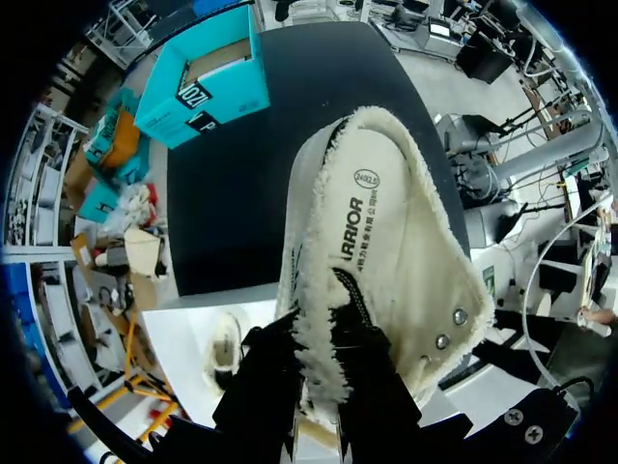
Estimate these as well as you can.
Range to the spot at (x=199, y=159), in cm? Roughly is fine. The depth is 40 centimetres.
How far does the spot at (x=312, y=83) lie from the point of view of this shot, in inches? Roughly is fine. About 16 inches.
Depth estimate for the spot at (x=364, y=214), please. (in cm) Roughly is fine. I'd estimate 11 centimetres.
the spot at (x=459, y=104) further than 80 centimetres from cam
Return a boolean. true
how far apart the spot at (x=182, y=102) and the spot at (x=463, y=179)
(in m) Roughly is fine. roughly 1.37 metres
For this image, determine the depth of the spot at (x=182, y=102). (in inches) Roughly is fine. I'd estimate 11 inches.
